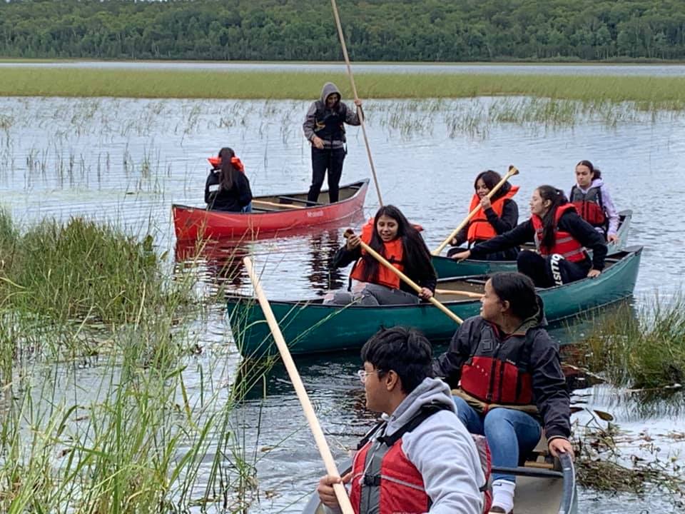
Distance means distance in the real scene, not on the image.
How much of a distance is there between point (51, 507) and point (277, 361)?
4.45m

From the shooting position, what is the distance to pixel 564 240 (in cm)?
947

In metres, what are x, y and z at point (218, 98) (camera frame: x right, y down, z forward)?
(-4.15, -5.30, 40.28)

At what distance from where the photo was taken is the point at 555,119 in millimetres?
30875

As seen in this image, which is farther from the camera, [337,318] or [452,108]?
[452,108]

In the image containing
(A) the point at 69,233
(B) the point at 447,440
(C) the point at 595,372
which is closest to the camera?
(B) the point at 447,440

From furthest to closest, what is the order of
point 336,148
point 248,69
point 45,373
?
point 248,69, point 336,148, point 45,373

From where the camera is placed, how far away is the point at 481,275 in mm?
10008

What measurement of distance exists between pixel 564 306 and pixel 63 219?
742 cm

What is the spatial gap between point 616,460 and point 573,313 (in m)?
3.47

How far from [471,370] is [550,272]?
162 inches

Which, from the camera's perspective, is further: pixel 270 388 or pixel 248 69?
pixel 248 69

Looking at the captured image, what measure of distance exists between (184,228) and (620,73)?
161ft

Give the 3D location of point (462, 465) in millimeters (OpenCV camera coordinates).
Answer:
(358, 621, 3576)

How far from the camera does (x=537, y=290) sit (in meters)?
9.23

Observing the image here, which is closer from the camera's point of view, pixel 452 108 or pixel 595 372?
pixel 595 372

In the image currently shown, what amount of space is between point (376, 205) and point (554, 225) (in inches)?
350

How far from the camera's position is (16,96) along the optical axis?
40.0m

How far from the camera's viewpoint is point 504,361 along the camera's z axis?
5.48 m

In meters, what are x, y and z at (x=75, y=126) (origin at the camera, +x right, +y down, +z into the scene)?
(-6.62, -3.22, 29.73)

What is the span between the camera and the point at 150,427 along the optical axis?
562 centimetres

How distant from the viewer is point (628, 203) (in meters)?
18.1

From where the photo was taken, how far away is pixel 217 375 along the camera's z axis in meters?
8.20
